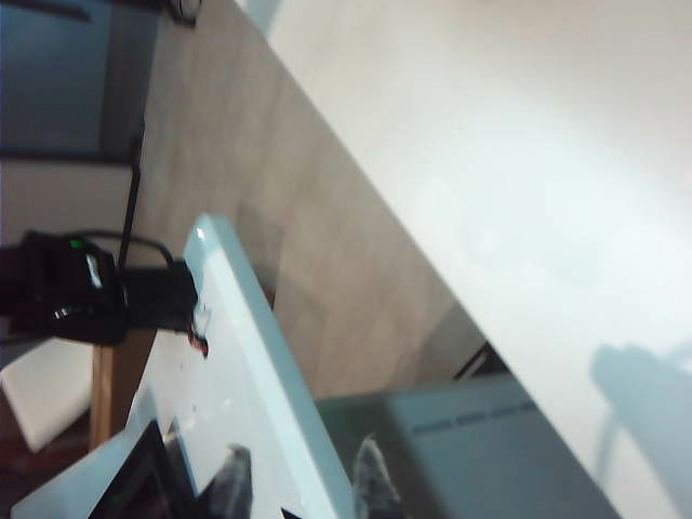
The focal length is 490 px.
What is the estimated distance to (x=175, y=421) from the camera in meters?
0.54

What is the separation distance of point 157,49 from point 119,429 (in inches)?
87.49

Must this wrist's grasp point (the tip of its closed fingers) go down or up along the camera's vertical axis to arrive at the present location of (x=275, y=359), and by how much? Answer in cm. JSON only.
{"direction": "down", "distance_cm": 4.4}

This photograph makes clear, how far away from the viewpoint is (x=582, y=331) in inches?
6.79

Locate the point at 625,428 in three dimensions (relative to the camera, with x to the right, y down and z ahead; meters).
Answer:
(0.090, 0.056, 0.163)

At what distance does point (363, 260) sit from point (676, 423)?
4.281 ft

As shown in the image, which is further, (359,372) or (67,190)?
(67,190)

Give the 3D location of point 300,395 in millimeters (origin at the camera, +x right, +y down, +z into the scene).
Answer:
(-40, 105, 378)

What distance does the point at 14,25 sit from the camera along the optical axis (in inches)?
99.98

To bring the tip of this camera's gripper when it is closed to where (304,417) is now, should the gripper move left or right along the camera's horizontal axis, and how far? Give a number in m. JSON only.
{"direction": "left", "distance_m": 0.027}

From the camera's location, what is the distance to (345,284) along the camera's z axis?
1.53 metres

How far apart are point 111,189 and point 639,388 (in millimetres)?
3509

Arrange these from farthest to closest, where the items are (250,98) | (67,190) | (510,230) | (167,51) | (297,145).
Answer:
(67,190), (167,51), (250,98), (297,145), (510,230)

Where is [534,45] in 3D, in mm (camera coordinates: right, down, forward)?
(66, -77, 179)

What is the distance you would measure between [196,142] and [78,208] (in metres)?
1.21

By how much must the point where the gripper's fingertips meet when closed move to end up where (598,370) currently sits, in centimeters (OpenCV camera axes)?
(9.3, 0.1, 7.3)

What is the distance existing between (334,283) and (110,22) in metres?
2.26

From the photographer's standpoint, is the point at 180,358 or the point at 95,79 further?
the point at 95,79

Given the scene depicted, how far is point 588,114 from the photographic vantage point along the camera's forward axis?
0.17m

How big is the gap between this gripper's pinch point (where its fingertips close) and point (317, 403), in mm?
433

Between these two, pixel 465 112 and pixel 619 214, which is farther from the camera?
pixel 465 112

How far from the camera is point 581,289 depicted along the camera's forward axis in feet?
0.56

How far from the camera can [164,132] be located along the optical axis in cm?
287.1

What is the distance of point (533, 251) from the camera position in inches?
7.30

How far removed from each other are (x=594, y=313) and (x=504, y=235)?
4.5 cm

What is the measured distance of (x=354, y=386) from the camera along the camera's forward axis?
4.951ft

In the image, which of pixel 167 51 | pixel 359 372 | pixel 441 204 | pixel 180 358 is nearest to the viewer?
pixel 441 204
